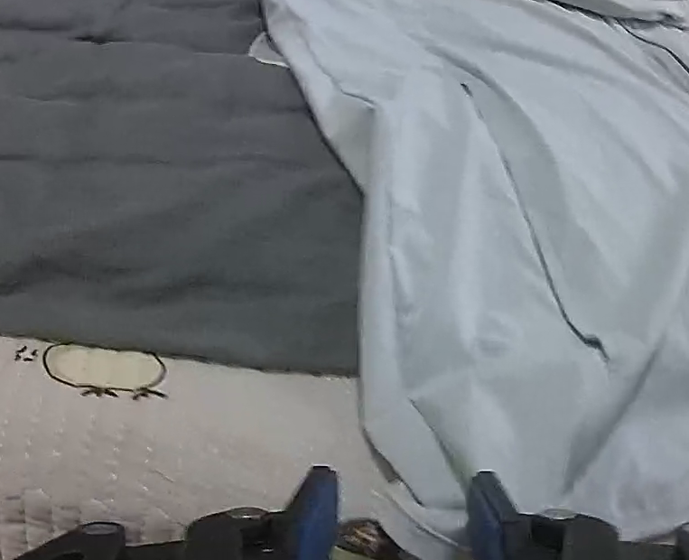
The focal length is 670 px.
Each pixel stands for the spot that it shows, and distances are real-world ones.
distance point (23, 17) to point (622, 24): 0.394m
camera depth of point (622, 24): 0.434m
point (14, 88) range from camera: 0.290m
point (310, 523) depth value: 0.115m
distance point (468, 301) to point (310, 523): 0.141m
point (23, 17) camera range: 0.332m
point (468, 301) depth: 0.242m
